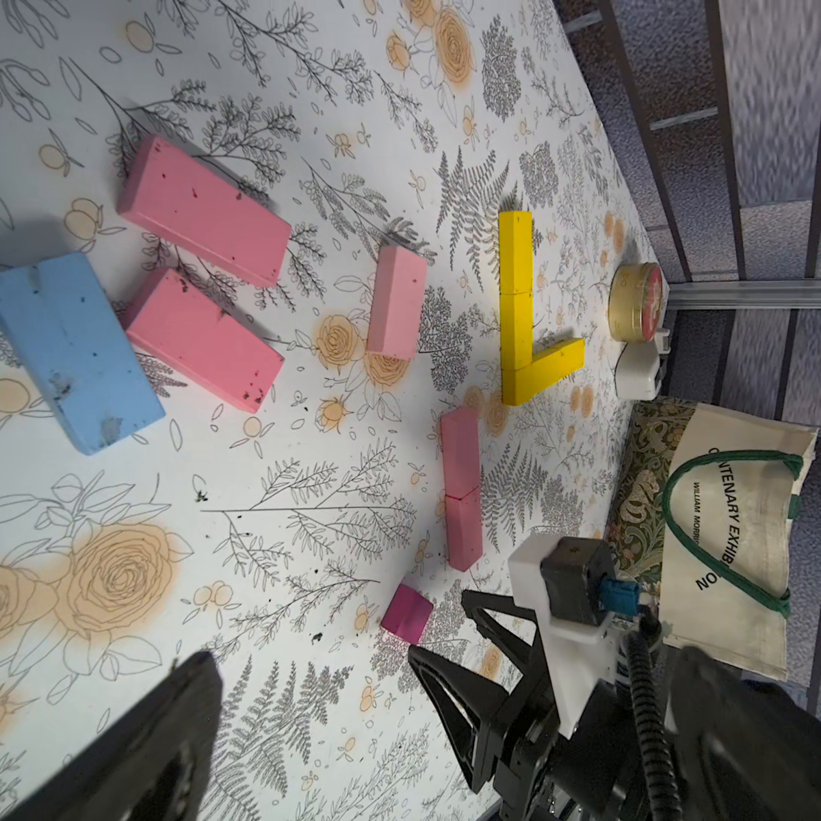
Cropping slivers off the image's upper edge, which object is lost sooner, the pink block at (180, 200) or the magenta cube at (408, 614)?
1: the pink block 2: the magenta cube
1: the pink block
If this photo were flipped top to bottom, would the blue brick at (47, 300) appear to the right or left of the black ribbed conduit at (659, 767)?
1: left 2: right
1: left
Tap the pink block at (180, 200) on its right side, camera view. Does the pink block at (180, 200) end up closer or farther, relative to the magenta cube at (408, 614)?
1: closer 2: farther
2: farther
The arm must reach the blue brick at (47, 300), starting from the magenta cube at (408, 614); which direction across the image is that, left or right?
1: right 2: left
2: left
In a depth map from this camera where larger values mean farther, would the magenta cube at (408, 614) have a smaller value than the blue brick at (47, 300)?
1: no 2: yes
1: no
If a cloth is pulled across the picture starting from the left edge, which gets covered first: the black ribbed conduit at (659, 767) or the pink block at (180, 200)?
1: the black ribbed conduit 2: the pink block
2: the pink block
